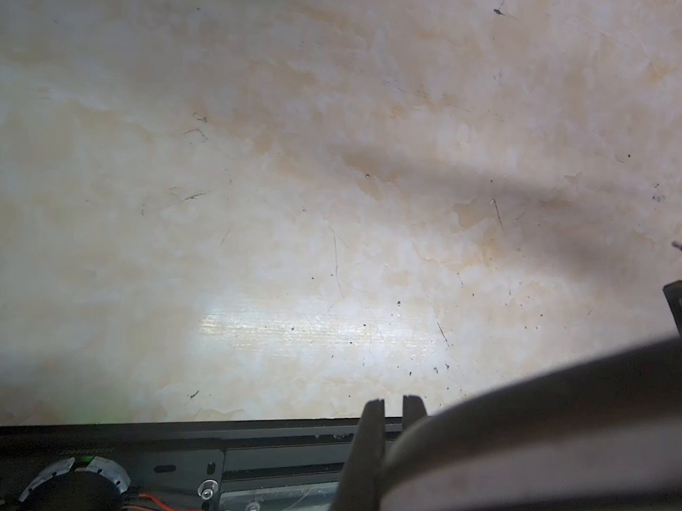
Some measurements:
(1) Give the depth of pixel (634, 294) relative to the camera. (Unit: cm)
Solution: 40.3 centimetres
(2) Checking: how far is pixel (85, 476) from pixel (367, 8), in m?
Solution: 0.414 metres
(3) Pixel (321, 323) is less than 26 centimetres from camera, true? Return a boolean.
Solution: false
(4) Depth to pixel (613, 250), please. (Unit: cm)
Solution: 38.1 centimetres
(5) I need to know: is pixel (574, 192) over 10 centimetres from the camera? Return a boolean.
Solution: true
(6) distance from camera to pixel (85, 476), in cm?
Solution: 28.5 centimetres
